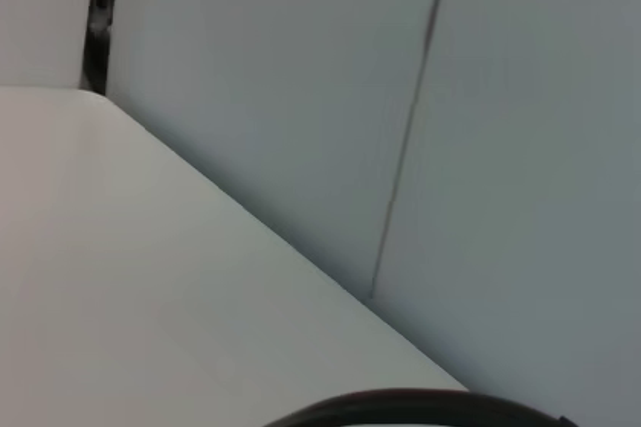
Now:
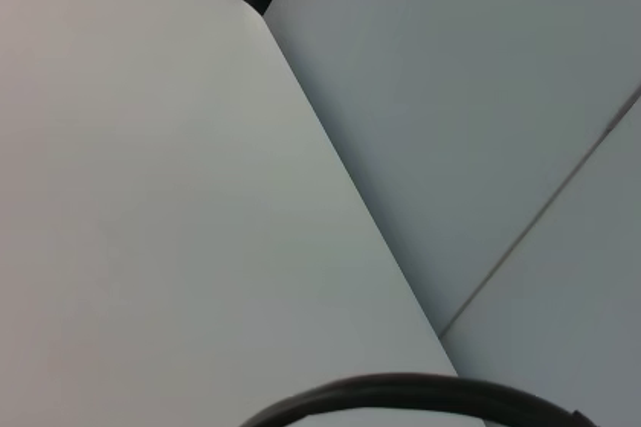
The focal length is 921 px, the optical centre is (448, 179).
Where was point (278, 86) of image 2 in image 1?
[138, 148]
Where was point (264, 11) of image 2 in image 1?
[105, 90]
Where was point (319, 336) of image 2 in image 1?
[241, 343]
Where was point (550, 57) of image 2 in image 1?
[354, 9]
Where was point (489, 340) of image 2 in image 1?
[408, 284]
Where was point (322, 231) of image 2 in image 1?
[219, 255]
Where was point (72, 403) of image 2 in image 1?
out of view
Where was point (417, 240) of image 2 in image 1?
[315, 227]
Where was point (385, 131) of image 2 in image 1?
[249, 145]
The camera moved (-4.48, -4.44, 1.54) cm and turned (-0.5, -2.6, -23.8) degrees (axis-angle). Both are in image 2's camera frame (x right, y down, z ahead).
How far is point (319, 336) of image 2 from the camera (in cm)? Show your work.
In image 1: (241, 343)
Lens distortion: small
Without the rotation = (241, 343) rotated by (0.5, 2.6, 23.8) degrees = (237, 245)
Disparity in y = 245 - 336 = -91 px
Pixels from centre = 245 - 179 = 66 px
Depth = (focal length * move down - pixels from centre * move ahead) / disparity = (921 * (-4.44) - 66 * 1.54) / (-91) = (-4089.24 - 101.64) / (-91) = -4190.88 / (-91) = 46.1 cm
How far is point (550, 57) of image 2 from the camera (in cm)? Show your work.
In image 1: (354, 9)
Lens distortion: small
Without the rotation = (354, 9) rotated by (0.5, 2.6, 23.8) degrees = (473, -14)
Disparity in x = 473 - 550 = -77 px
Pixels from centre = 473 - 448 = 25 px
Depth = (focal length * move right - pixels from centre * move ahead) / disparity = (921 * (-4.48) - 25 * 1.54) / (-77) = (-4126.08 - 38.5) / (-77) = -4164.58 / (-77) = 54.1 cm
